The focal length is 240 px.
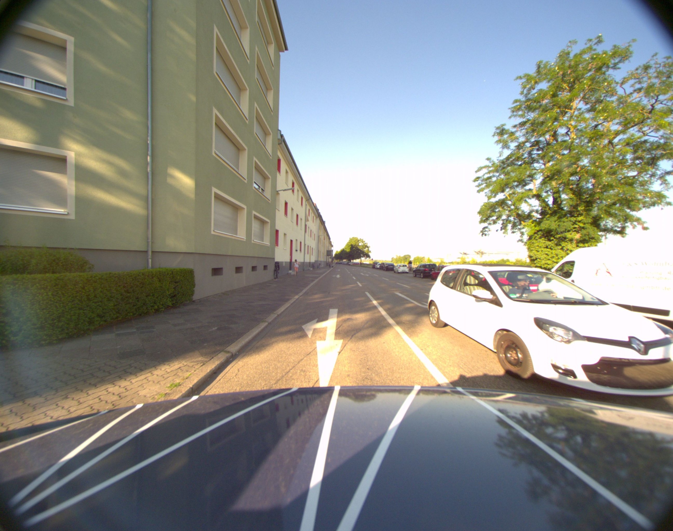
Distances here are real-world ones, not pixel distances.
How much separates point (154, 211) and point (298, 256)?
20957 millimetres

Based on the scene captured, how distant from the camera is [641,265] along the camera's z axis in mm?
6728

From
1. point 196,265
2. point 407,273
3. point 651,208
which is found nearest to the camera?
point 196,265

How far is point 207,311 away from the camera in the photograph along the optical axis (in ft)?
24.0

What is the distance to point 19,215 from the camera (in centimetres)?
555

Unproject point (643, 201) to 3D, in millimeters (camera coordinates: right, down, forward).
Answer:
(18624, -4095, 14402)

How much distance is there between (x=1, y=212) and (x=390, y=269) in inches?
1696

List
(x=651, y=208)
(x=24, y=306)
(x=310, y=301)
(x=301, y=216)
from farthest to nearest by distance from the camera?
(x=301, y=216)
(x=651, y=208)
(x=310, y=301)
(x=24, y=306)

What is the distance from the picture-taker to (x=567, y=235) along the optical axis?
1618cm

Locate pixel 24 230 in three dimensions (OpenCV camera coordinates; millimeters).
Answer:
(-7485, -891, 5644)

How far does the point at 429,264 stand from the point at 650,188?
49.6 ft

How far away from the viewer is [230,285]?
10.5m

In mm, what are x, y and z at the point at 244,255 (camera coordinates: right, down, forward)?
(-4638, -644, 11701)

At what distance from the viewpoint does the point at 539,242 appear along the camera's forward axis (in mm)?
17581

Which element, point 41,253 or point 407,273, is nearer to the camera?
point 41,253

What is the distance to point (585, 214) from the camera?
15.1 m

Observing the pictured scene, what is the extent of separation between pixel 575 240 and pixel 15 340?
24672 millimetres

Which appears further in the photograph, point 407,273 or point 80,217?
point 407,273

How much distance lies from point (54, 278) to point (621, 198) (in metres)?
24.9

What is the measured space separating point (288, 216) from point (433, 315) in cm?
1932

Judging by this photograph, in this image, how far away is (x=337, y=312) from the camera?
7.77 m

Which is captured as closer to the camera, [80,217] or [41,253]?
[41,253]

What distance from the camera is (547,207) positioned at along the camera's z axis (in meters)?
16.7
